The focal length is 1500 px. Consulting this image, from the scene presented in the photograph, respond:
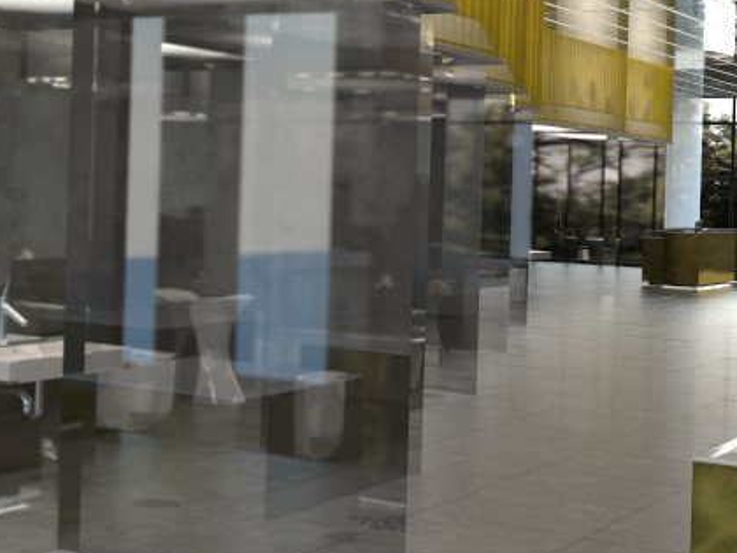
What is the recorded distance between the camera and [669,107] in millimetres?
41455

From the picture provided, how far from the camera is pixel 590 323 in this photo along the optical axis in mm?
28979

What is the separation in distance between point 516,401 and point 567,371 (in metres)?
3.39

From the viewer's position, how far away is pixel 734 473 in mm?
7234

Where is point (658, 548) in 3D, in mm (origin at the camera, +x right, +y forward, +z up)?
(1884, 10622, -1805)

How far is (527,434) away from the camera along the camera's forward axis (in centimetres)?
1523

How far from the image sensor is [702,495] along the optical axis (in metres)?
7.30

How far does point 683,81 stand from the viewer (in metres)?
46.3

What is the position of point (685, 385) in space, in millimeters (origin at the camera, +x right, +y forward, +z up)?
(3913, 20015, -1345)

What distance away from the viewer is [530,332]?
2651 cm

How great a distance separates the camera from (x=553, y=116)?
32.9 meters

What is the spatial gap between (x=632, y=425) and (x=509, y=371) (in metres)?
4.45

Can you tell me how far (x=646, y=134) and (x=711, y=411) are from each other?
22983 millimetres

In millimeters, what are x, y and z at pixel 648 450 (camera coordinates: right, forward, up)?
(2531, 14699, -1595)

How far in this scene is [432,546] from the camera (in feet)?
33.5
